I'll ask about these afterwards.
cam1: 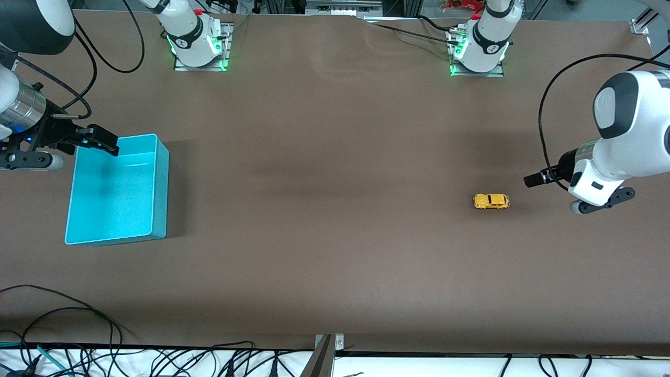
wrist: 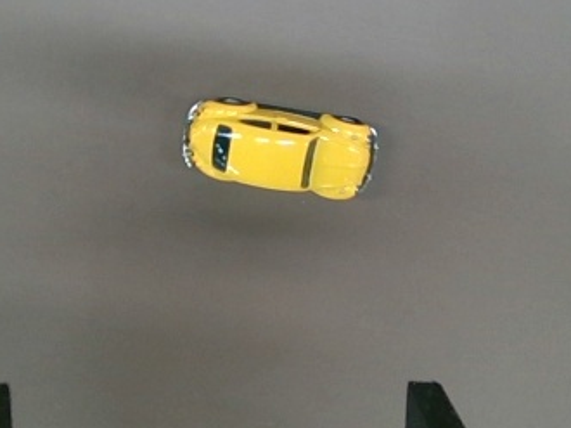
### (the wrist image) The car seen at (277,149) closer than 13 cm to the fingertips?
no

